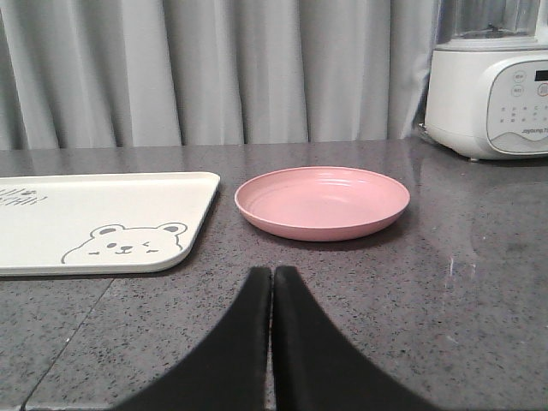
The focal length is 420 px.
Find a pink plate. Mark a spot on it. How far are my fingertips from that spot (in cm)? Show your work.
Where the fingertips would meet: at (274, 298), depth ≈ 12.0 cm
Pink plate: at (303, 203), depth ≈ 51.7 cm
Forward = object depth − fingertip depth = 51.7 − 12.0 = 39.7 cm
Right of the fingertips ≈ 3.6 cm
Down from the fingertips ≈ -1.7 cm
Straight-line distance = √(forward² + right² + down²) = √(39.7² + 3.6² + (-1.7)²) = 39.9 cm
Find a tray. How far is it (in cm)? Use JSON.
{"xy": [94, 223], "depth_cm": 49.2}
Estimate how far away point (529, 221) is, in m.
0.46
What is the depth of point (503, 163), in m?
0.65
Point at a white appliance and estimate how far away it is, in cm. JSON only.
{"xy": [488, 92], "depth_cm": 59.8}
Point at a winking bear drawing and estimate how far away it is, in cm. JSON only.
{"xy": [113, 244], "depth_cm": 43.9}
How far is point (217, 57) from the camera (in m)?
0.80
